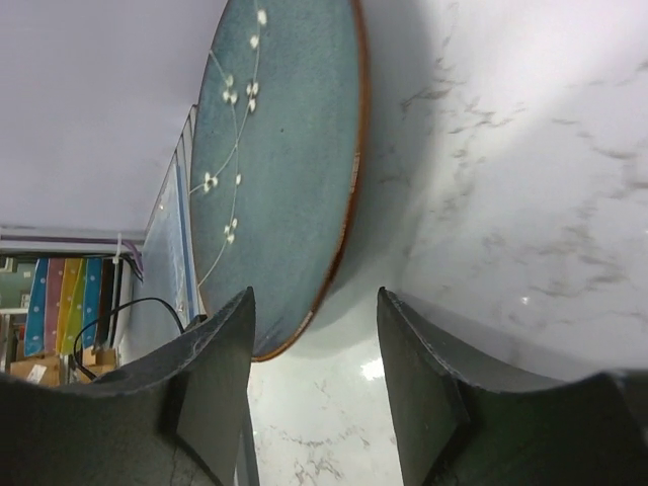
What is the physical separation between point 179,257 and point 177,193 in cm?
7.1

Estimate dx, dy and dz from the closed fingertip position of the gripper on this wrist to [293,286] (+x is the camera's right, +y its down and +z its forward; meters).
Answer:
(-0.012, -0.001, 0.037)

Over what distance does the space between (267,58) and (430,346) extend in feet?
0.651

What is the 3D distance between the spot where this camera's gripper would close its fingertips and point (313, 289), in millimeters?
10

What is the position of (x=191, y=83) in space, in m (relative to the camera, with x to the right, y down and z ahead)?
(-0.126, -0.155, 0.381)

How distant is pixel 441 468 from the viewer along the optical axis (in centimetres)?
7.3

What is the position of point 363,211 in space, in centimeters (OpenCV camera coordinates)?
(1.8, -1.4, 16.8)

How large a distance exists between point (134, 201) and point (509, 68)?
20.72 inches

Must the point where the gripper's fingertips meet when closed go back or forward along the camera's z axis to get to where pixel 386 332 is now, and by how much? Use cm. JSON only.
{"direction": "back", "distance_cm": 2.3}

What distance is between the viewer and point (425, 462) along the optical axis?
81 millimetres

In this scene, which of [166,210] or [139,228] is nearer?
[166,210]

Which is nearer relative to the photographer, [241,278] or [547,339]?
[547,339]

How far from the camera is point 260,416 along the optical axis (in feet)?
0.810

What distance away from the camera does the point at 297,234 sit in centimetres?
19.5

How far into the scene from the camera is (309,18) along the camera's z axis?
18.3 cm

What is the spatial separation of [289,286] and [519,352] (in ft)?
0.357

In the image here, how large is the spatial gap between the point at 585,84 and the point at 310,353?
0.157m

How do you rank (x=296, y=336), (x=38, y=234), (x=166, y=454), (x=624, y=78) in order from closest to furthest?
(x=166, y=454)
(x=624, y=78)
(x=296, y=336)
(x=38, y=234)

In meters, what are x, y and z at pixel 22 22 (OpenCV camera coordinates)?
(-0.229, -0.169, 0.301)

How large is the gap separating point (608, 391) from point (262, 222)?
20.9cm

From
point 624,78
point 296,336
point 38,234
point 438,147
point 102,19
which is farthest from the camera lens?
point 38,234

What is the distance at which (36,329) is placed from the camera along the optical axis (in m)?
0.574

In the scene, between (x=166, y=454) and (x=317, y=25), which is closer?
(x=166, y=454)

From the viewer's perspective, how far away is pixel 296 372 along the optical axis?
21.2 centimetres

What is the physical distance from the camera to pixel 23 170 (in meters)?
0.441

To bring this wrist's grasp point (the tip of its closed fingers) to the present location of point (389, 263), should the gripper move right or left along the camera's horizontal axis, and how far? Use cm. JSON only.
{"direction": "right", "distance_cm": 2.8}

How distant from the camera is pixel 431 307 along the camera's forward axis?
0.135m
